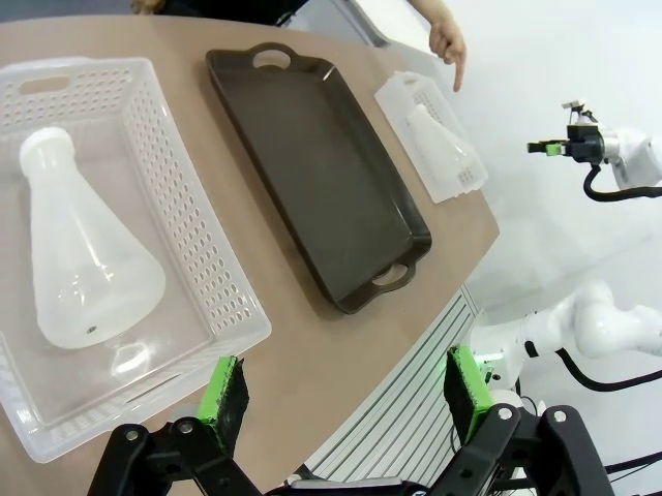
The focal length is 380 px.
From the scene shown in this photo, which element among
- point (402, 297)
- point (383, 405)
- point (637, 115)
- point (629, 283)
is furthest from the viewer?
point (629, 283)

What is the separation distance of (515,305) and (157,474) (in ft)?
6.06

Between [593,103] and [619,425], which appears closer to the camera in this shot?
[593,103]

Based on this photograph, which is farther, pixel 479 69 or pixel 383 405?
pixel 479 69

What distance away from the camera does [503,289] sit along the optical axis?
1.68 meters

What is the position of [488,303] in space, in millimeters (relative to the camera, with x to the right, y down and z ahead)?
(786, 248, 1742)

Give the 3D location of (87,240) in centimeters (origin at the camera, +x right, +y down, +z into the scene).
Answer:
(-16.8, -0.9, 22.1)

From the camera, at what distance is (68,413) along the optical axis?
224mm

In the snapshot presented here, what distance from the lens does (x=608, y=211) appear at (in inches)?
50.09

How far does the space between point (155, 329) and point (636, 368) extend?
6.312ft

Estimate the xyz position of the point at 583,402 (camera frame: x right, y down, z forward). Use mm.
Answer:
(1278, 753, 1478)

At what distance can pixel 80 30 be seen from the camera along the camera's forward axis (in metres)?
0.32

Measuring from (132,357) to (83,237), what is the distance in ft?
0.38

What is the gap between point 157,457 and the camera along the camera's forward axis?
8.6cm

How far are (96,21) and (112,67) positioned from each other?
0.575 ft

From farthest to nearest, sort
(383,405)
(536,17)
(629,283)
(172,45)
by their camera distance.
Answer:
(629,283)
(536,17)
(383,405)
(172,45)

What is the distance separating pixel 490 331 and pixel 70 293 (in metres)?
0.94

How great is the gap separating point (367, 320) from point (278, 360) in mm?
158

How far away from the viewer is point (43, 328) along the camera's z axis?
192mm

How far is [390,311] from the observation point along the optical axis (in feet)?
1.76

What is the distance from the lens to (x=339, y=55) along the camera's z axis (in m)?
0.72

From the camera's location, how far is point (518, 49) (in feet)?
4.15

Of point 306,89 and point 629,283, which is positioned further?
point 629,283
